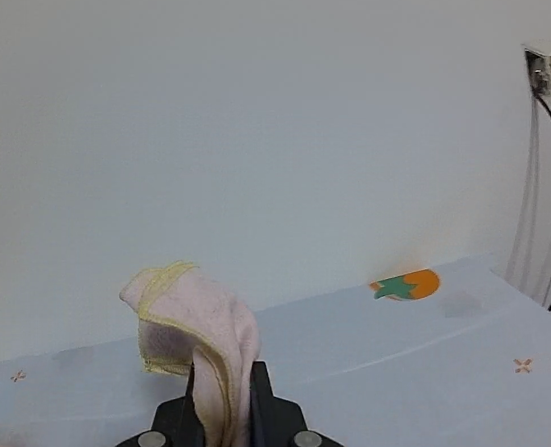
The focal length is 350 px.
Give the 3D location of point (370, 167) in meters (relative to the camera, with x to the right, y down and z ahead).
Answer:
(0.109, -0.066, 0.388)

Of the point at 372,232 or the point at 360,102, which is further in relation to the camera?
the point at 372,232

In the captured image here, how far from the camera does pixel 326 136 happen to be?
0.37 metres

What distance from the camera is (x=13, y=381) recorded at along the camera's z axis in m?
0.24

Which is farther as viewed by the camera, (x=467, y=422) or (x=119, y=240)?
(x=119, y=240)

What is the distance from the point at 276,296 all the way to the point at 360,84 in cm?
25.3

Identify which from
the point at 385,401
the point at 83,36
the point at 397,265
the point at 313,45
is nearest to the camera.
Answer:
the point at 385,401

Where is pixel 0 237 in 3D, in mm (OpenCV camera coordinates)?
(-305, 3, 305)

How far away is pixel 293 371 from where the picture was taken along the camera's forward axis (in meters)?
0.25

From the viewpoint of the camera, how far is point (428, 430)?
17.4 cm

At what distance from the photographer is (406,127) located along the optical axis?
386 mm

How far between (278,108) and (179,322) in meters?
0.29

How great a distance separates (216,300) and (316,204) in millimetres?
285

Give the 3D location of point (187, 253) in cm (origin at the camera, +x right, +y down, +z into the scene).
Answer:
(-9.3, 3.1, 36.5)

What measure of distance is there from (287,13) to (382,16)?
0.379 ft

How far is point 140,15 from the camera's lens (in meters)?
0.29

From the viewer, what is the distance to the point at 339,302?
345mm

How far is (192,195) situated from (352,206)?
17.7cm

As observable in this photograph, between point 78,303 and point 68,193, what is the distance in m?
0.13

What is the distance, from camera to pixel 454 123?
0.40m

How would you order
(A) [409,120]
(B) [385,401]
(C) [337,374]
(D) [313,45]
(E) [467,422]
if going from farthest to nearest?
(A) [409,120]
(D) [313,45]
(C) [337,374]
(B) [385,401]
(E) [467,422]

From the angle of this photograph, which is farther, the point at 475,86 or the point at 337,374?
the point at 475,86

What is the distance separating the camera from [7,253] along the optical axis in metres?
0.31
